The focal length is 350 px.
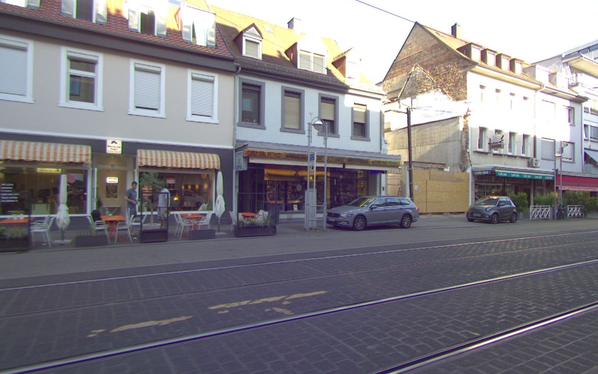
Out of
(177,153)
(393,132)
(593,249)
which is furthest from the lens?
(393,132)

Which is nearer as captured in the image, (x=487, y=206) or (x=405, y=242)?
(x=405, y=242)

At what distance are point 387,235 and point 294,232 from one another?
11.0 ft

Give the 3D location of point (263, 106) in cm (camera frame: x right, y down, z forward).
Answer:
(-175, -386, 1750)

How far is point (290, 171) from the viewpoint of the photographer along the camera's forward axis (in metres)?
18.3

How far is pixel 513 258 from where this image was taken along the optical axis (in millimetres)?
7586

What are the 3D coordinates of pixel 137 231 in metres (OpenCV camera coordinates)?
(-5.65, 1.51, 12.39)

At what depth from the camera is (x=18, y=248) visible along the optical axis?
9.23 m

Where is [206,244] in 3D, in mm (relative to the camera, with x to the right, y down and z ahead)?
(-2635, 1575, 10008)

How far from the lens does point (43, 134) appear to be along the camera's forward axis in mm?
13002

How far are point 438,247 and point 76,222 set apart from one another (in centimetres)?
1289

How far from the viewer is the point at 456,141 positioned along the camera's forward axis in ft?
84.9

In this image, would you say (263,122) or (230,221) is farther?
(263,122)

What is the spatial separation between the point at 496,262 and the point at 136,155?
12941 mm

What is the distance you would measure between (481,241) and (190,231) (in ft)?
29.4

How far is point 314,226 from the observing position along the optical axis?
48.9 feet

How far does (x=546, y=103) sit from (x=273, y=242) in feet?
107

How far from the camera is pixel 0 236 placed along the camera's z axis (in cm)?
910

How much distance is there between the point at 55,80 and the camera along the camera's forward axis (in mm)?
13253

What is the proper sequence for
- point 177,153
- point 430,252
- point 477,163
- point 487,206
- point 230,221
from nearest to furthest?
point 430,252, point 230,221, point 177,153, point 487,206, point 477,163

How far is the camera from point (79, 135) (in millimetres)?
13569

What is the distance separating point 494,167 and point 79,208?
2462 cm

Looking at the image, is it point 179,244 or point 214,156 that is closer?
point 179,244
